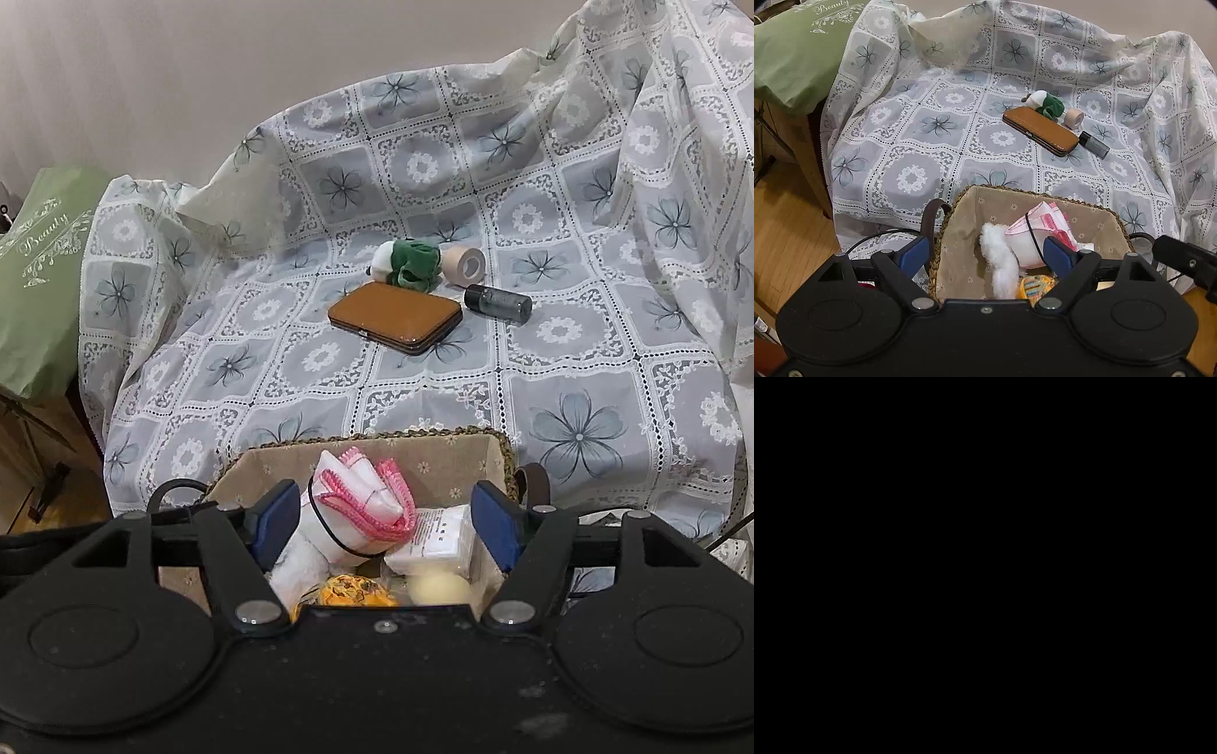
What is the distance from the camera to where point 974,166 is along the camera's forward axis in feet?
1.030

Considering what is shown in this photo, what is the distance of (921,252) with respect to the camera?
0.406 ft

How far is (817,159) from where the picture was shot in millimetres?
379

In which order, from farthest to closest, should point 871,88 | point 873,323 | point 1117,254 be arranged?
point 871,88 > point 1117,254 > point 873,323

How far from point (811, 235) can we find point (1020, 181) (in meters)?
0.964

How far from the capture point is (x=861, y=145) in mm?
317

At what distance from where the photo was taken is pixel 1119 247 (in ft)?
0.801

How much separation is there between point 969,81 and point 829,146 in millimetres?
404

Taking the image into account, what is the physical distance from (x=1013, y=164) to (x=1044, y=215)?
0.109 m

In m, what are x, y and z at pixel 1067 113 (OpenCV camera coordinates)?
(0.178, -0.167, 0.433)

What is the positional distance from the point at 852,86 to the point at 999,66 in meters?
0.386

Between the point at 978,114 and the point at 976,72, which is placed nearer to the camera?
the point at 978,114

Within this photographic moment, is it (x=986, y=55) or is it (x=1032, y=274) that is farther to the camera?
(x=986, y=55)

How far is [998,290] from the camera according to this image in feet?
0.741

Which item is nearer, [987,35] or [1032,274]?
[1032,274]

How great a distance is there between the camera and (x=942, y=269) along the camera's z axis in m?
0.180

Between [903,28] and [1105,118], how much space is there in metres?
0.612

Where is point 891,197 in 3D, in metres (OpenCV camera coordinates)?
(-0.133, 0.011, 0.278)

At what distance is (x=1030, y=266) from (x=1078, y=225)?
0.098m

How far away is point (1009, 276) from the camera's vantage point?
23.9cm

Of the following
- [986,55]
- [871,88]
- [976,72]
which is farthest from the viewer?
[976,72]

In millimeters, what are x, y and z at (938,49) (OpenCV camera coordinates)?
(-141, -398, 509)

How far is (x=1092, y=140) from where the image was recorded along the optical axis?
0.390m
